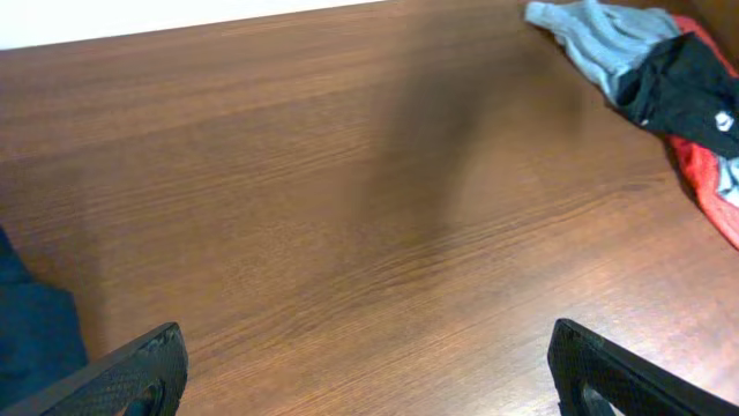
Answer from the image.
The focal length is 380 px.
Operator: Is the navy garment at (42, 347) to the gripper's left or to its right?
Robot: Left
Operator: Along the tool's up/down axis, how far is the navy garment at (42, 347) from the gripper's pointing line (cm)?
Robot: 15.3 centimetres down
Operator: Would the hand remain short of the navy garment at (42, 347) following a 30 centimetres forward move along its axis?
Robot: No
